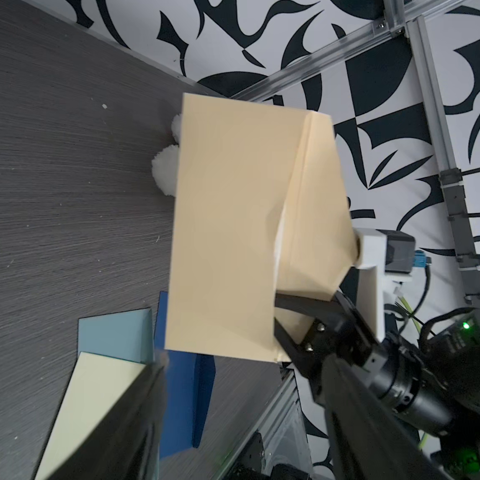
Q1. L/R offset to the letter paper at (280, 239) from the tips?
A1. right by 3.4 cm

Q2. how far forward along the approach axis is the tan envelope at (223, 221) relative to the finger tips
A2. 14.8 cm

Q3. How much lateral travel brings the tool tip in line with the tan envelope at (223, 221)?
A3. left by 1.5 cm

Q4. How far is it, along the gripper's heading, from the fingertips to the letter paper at (280, 239)?
A4. 14.3 cm

